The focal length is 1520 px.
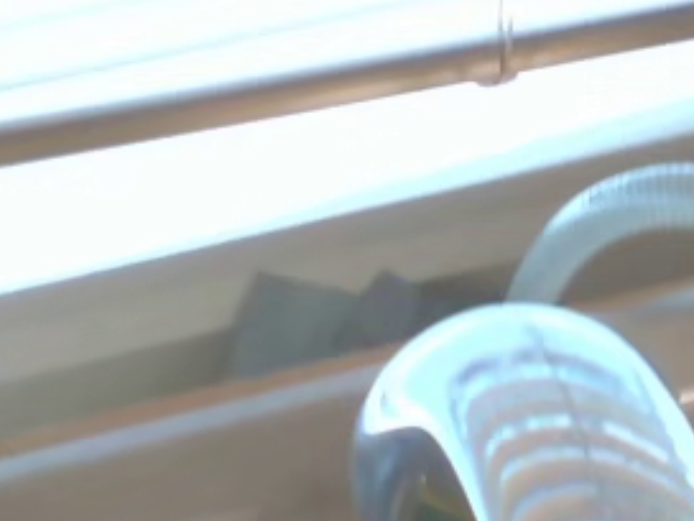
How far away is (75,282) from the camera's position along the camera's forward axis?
478mm

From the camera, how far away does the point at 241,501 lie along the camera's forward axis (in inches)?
12.62

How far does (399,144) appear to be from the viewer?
497 mm

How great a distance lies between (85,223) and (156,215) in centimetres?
2.2

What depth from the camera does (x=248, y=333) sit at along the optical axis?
49.7 centimetres

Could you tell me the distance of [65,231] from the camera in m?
0.48

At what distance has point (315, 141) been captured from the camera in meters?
0.50

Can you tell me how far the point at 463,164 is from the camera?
49.4 centimetres

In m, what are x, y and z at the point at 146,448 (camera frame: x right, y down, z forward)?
(-0.041, 0.039, 0.319)

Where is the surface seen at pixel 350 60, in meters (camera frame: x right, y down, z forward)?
(0.001, -0.060, 0.458)

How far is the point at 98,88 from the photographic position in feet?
1.50

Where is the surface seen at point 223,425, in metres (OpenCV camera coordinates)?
(-0.026, 0.034, 0.320)

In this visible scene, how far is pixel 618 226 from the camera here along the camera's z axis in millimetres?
353
